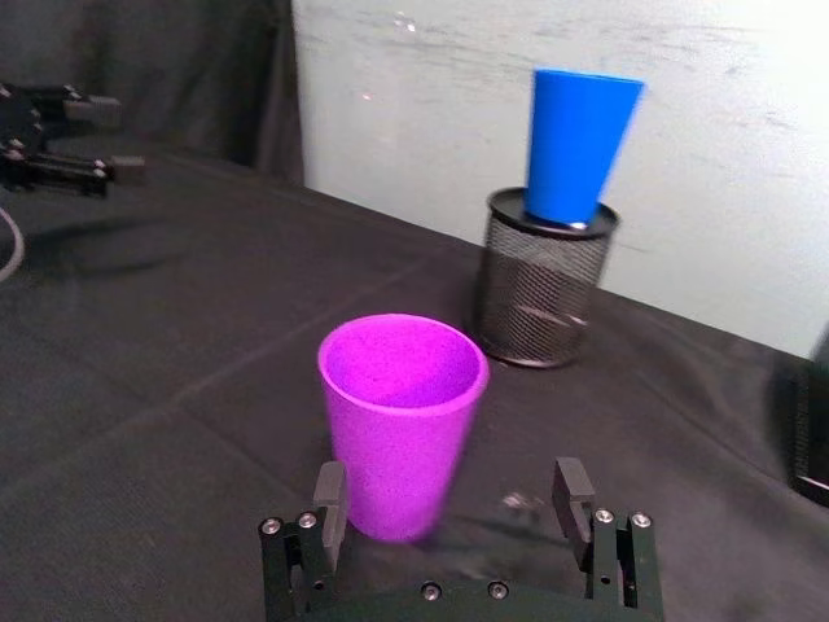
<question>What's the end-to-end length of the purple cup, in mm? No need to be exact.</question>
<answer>Looks like 93 millimetres.</answer>
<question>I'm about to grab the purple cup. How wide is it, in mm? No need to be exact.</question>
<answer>Somewhere near 53 millimetres.</answer>
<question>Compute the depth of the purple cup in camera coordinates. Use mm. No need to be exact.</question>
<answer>231 millimetres.</answer>
